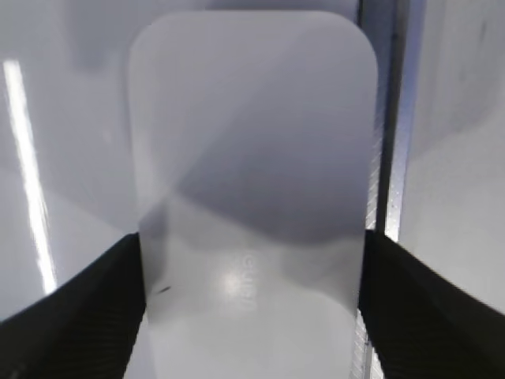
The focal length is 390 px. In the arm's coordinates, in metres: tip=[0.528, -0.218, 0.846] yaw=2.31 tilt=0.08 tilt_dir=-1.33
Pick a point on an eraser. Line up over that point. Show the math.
Eraser: at (252, 174)
Spot straight below the gripper: (250, 256)
Offset right in the picture: about 0.001 m
Offset up in the picture: about 0.033 m
Picture right, in the arm's axes = (cos(yaw), sin(yaw)) = (cos(2.31), sin(2.31)) = (-0.674, 0.739)
Picture up, in the arm's axes = (-sin(yaw), cos(yaw)) = (-0.739, -0.674)
Move = offset right * picture right + offset up * picture up = 0.001 * (-0.674, 0.739) + 0.033 * (-0.739, -0.674) = (-0.025, -0.022) m
New position = tip + move = (0.528, -0.218) + (-0.025, -0.022) = (0.503, -0.240) m
Distance to move = sqrt((-0.025)^2 + (-0.022)^2) = 0.033 m
Lined up already (within 0.02 m)? 0.033 >= 0.02, so no
